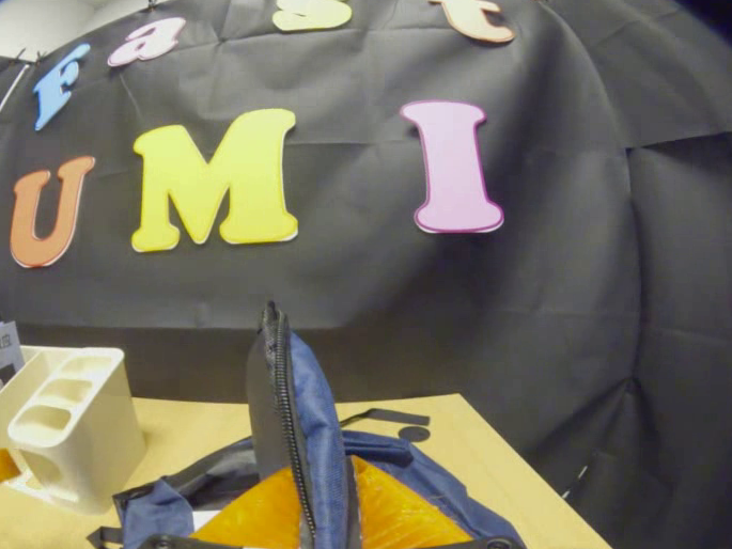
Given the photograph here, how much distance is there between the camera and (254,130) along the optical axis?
2.002 ft

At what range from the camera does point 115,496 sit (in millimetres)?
242

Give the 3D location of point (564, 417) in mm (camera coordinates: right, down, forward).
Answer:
(440, 318, 608)

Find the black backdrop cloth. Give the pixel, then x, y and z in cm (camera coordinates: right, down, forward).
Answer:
(558, 270), at (36.6, -2.4, 60.1)

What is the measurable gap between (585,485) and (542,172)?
2.589ft

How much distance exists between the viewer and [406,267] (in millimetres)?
595

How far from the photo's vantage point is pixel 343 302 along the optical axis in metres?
0.597

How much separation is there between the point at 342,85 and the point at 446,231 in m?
0.392

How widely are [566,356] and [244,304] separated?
633 mm

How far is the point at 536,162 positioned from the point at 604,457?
2.429 feet

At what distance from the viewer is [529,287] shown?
1.986ft

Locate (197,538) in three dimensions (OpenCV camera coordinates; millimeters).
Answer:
(-43, 76, 58)

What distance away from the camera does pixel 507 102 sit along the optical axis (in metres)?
0.594

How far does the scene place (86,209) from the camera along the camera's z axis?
598 mm

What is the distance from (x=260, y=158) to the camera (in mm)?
609
